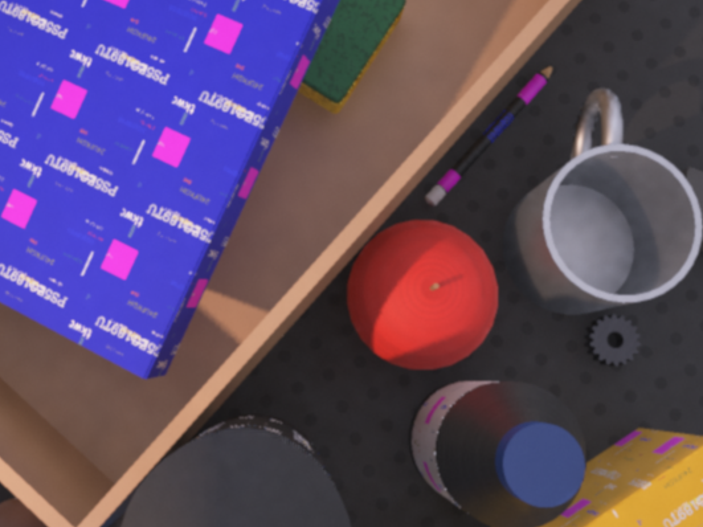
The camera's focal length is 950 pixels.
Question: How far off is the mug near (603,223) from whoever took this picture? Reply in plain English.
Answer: From the viewpoint of this photo, the mug near (603,223) is 51.6cm away.

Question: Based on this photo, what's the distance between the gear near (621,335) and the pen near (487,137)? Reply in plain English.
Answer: The pen near (487,137) lies at a distance from the gear near (621,335) of about 12.5cm.

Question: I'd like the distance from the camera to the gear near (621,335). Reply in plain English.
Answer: Looking through the camera, the gear near (621,335) is about 50.4cm away.

